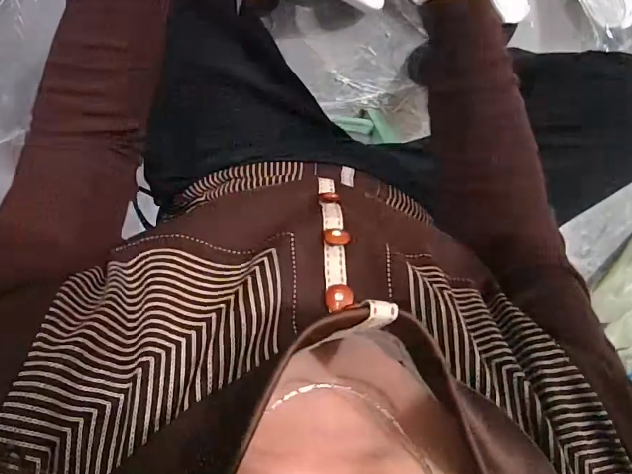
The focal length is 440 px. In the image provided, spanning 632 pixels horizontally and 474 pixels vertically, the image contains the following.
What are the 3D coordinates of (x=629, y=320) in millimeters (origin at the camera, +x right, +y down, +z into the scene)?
(1109, 304, 1224)

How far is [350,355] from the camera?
0.219 metres

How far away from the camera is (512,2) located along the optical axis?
634 millimetres

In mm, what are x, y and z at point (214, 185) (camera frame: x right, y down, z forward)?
(-91, -46, 384)

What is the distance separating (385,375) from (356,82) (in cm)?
67.9

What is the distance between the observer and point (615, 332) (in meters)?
1.241

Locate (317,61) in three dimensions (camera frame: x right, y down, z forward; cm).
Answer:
(0.5, -32.0, 75.0)

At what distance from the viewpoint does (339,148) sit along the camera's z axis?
0.415 metres

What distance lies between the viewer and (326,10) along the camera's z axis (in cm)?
69.0

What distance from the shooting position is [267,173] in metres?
0.380

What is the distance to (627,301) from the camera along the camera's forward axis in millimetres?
1150

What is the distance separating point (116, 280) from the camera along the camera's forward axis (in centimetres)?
19.9

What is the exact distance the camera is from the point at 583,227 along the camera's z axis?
3.379ft
